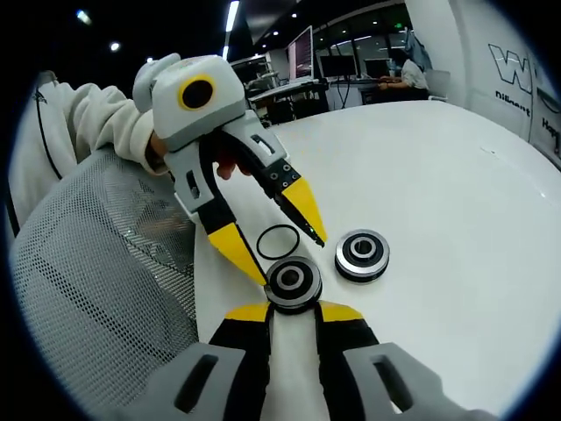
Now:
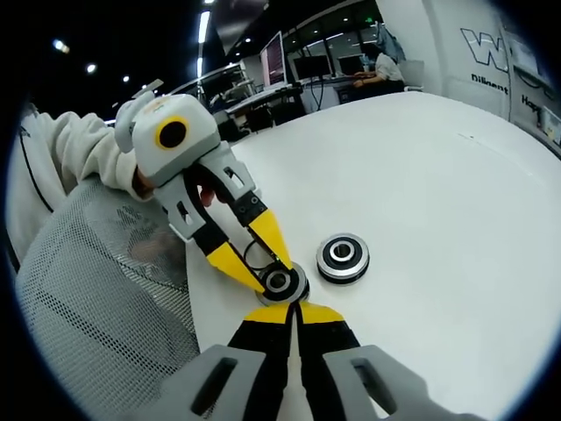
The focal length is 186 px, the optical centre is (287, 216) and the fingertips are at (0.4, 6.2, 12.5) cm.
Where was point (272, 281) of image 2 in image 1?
[283, 276]
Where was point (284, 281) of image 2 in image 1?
[297, 278]
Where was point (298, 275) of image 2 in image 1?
[312, 273]
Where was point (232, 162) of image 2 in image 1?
[261, 131]
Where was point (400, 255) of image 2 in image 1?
[418, 258]
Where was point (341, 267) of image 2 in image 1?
[361, 265]
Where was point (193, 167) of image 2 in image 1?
[214, 133]
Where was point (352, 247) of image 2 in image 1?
[374, 245]
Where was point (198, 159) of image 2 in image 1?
[221, 126]
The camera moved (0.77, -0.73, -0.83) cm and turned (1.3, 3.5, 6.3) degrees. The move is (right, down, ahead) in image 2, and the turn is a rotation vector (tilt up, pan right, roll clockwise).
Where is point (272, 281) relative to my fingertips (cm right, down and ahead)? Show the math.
In image 1: (283, 276)
Lens distortion: small
Corrected for the turn = (283, 276) rotated by (-1.3, -3.5, -6.3) degrees = (278, 282)
Disparity in x = 278 − 272 = 6 px, too small to triangulate
Depth by eye ≈ 13.5 cm
Right of the camera ≈ -1.2 cm
Down from the camera ≈ 4.9 cm
From the fingertips = (right, down, depth) − fingertips = (-1.2, 4.9, 13.5) − (0.4, 6.2, 12.5) = (-1.6, -1.3, 1.0) cm
Would closing now pinch that exact spot? maybe
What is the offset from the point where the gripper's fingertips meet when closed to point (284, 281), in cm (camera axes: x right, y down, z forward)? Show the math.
In image 1: (297, 278)
Lens distortion: too large to triangulate
Depth by eye ≈ 13.3 cm
Right of the camera ≈ -0.3 cm
Down from the camera ≈ 4.9 cm
From the fingertips = (right, down, depth) − fingertips = (-0.3, 4.9, 13.3) − (0.4, 6.2, 12.5) = (-0.7, -1.3, 0.8) cm
Would closing now pinch that exact spot? maybe
